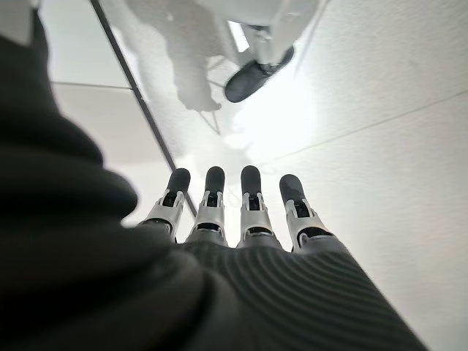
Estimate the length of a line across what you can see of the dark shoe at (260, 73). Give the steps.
Actual size ≈ 5.3 cm
Edges: (250, 61), (266, 80)
Apparent size = √((266 - 250)² + (80 - 61)²) = 25 px
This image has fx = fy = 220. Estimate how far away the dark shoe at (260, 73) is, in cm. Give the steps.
Distance = focal length · actual size / apparent size = 220 · 5.3 / 25 = 46.6 cm
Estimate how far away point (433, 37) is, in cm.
41.3
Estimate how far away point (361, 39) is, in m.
0.440
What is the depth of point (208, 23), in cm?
47.4
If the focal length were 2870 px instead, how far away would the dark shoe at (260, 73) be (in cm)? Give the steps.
Distance = focal length · actual size / apparent size = 2870 · 5.3 / 25 = 608.4 cm
